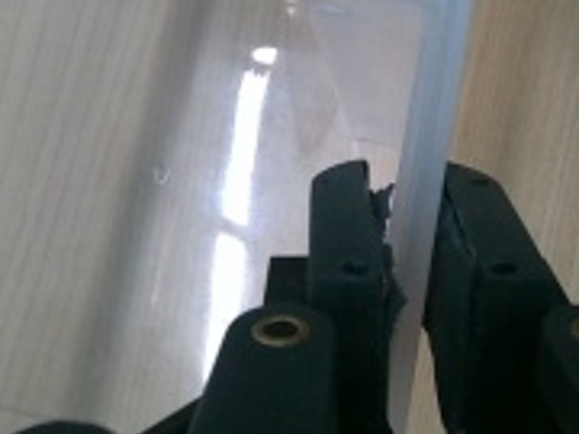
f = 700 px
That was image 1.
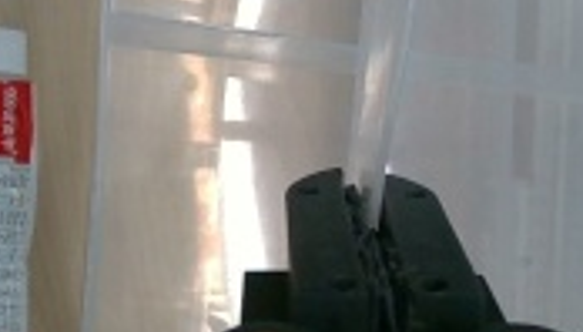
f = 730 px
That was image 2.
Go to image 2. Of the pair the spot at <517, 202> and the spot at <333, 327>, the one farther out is the spot at <517, 202>.
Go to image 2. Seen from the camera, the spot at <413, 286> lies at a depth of 3.2 inches.
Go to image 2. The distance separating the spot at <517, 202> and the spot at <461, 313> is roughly 9.5 inches.
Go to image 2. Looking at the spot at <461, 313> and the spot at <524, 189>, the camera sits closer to the spot at <461, 313>.
